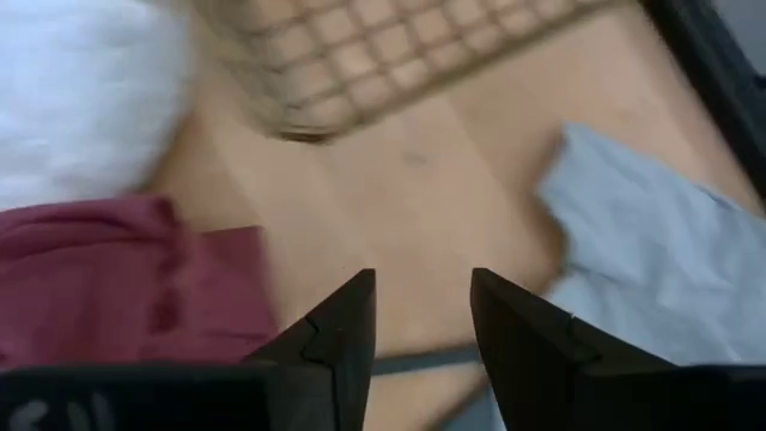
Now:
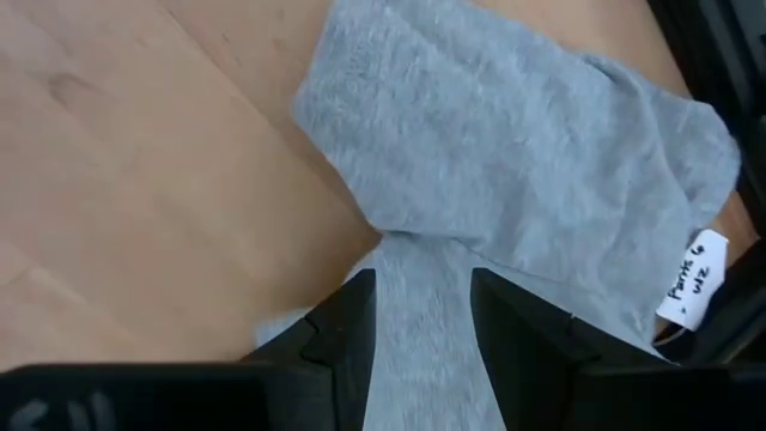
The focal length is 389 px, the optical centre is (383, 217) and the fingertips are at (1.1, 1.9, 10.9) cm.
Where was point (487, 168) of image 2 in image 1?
[641, 237]
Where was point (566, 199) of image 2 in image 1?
[693, 267]
